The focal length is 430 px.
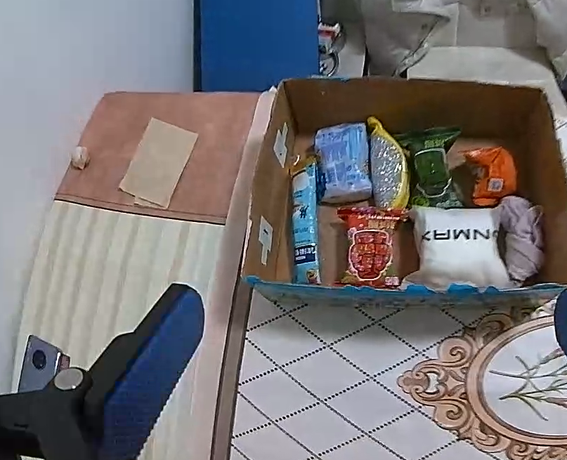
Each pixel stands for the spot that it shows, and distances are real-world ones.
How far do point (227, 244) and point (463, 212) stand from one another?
29.6 cm

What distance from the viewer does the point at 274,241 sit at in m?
0.520

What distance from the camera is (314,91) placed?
0.510m

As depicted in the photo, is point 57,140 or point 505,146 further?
point 57,140

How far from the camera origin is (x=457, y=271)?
42.6 cm

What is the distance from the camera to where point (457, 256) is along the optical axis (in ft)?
1.405

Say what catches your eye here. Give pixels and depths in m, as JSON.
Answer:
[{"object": "lilac cloth", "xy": [523, 235], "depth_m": 0.431}, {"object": "pink-topped side cabinet", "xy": [218, 153], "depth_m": 0.618}, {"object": "blue mat", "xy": [254, 7], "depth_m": 0.915}, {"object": "cardboard box", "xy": [546, 137], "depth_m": 0.425}, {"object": "blue pack", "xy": [342, 163], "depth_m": 0.517}, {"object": "green packet", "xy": [433, 163], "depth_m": 0.482}]

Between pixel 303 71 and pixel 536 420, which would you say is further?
pixel 303 71

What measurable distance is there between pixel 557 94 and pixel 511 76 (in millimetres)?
129

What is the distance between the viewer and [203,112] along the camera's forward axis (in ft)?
2.144

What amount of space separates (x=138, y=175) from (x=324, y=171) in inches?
11.38

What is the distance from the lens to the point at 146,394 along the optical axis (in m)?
0.092

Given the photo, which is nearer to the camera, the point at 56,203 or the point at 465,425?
the point at 465,425

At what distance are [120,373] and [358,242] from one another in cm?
41.3

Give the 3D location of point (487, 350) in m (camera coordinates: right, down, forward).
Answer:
(0.224, 0.147, 0.442)

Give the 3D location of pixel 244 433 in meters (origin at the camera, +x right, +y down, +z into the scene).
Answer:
(-0.056, 0.238, 0.465)

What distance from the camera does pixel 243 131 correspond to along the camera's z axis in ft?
2.050

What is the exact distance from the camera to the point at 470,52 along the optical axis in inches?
37.83
